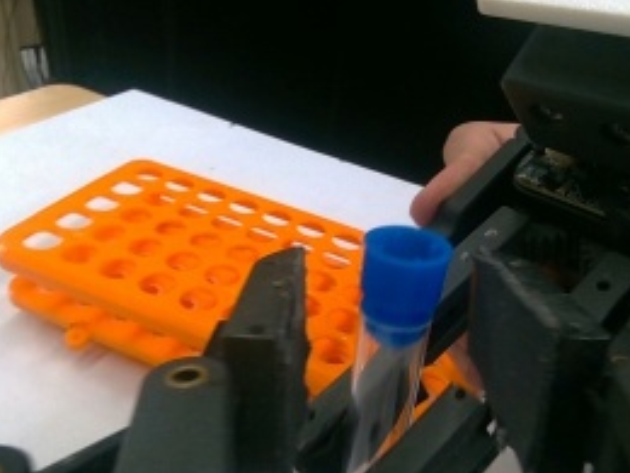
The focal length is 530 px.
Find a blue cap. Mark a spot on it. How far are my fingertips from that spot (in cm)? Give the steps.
Where the fingertips would meet: pixel (383, 293), depth ≈ 11.2 cm
Blue cap: pixel (398, 289), depth ≈ 10.7 cm
Forward = object depth - fingertip depth = 10.7 - 11.2 = -0.5 cm
Right of the fingertips ≈ 0.3 cm
Down from the fingertips ≈ -0.1 cm
Total distance = √(forward² + right² + down²) = √((-0.5)² + 0.3² + (-0.1)²) = 0.6 cm
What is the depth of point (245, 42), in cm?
118.6
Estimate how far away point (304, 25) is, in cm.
109.7
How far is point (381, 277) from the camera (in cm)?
10.7
